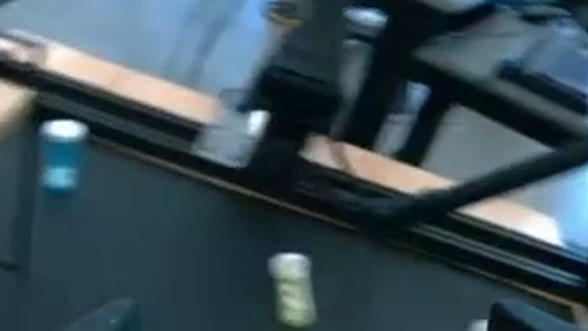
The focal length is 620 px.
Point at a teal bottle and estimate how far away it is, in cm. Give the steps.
Position in the image: (63, 151)
Edges: (63, 118), (63, 193)
Size in pixels = 193 - 118 = 75 px
Actual size: about 6.8 cm
Depth = focal length * actual size / size in pixels = 620 * 6.8 / 75 = 56.2 cm
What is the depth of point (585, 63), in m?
1.054
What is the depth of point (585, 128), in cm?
89.0
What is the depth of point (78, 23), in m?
2.926
